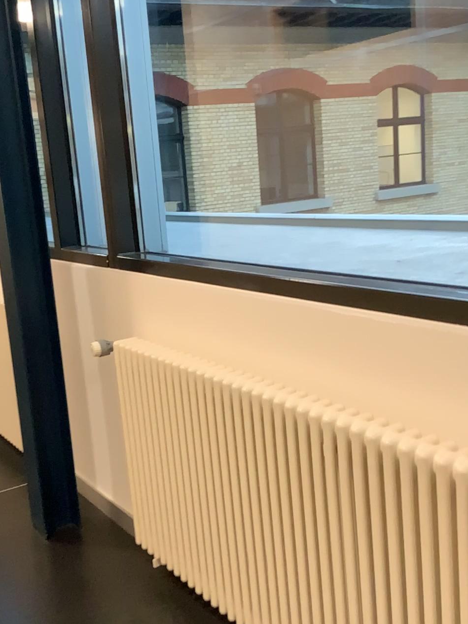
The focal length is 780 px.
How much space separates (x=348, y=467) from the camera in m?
1.68

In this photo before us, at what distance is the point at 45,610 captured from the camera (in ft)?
8.30

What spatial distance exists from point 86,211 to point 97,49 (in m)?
0.57

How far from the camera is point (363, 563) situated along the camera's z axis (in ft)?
5.56

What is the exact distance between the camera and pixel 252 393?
194cm

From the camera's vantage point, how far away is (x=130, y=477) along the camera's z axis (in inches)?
105

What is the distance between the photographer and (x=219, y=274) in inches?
87.2

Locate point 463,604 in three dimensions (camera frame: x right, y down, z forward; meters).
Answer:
(0.42, 0.54, 1.47)

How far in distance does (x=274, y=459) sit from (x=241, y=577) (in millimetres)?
459

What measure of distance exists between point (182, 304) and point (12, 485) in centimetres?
171

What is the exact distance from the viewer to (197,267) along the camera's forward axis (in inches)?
92.4

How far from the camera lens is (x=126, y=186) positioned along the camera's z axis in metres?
2.83

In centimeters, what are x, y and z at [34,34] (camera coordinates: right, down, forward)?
(-79, -110, 307)

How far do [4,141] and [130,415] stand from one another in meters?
1.12

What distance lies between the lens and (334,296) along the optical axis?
5.98 feet

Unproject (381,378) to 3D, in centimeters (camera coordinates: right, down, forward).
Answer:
(32, 14, 172)

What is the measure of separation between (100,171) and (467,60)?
289 centimetres
